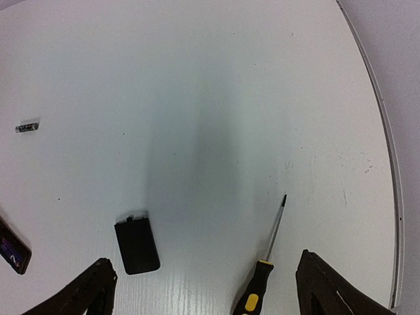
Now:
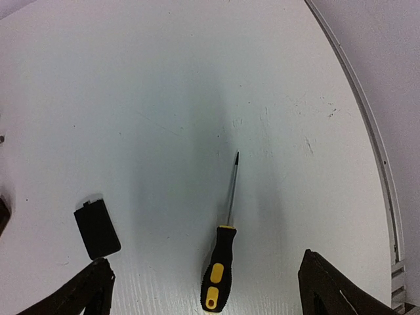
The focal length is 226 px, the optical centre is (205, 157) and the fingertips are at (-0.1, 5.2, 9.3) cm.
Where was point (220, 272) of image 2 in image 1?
[255, 302]
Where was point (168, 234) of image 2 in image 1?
[210, 261]
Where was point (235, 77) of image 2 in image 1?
[292, 120]
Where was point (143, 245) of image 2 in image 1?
[183, 267]
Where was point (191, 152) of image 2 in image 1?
[244, 187]
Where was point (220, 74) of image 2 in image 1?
[278, 114]
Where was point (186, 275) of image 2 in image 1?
[221, 301]
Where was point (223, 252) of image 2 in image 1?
[259, 285]
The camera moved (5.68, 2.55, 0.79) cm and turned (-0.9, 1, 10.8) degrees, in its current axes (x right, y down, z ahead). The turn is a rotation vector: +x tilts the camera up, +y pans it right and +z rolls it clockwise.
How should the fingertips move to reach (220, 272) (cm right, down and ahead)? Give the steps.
Same point in image 1: (255, 302)
Lens distortion: too large to triangulate
Estimated depth ≈ 17.9 cm
Right of the camera ≈ 1.4 cm
Down from the camera ≈ 9.9 cm
Offset = (right, down, depth) − fingertips = (1.4, 9.9, 17.9) − (-0.1, 5.2, 9.3) = (1.5, 4.7, 8.6) cm
Between the fingers? no
